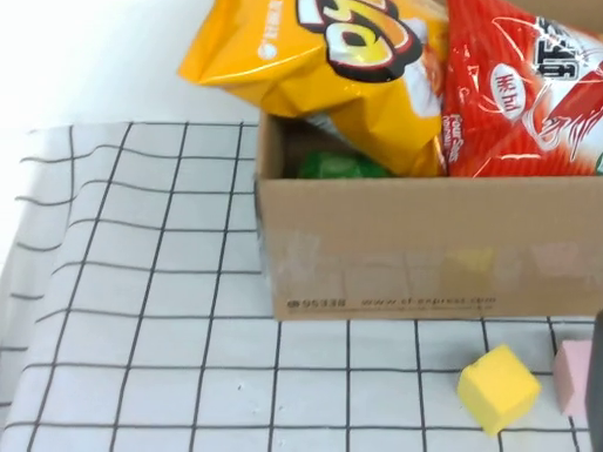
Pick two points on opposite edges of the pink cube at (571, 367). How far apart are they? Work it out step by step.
True span ≈ 4.8 cm
Opposite edges: (567, 416), (574, 341)
Apparent span = √((574 − 567)² + (416 − 341)²) = 75 px
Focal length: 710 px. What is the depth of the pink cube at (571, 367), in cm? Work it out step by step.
Depth = focal length × true span ÷ apparent span = 710 × 4.8 ÷ 75 = 45.4 cm
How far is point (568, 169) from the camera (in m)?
0.45
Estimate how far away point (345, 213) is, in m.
0.41
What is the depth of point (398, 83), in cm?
43.9
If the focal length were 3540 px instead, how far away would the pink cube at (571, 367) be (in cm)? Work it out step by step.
Depth = focal length × true span ÷ apparent span = 3540 × 4.8 ÷ 75 = 226.6 cm
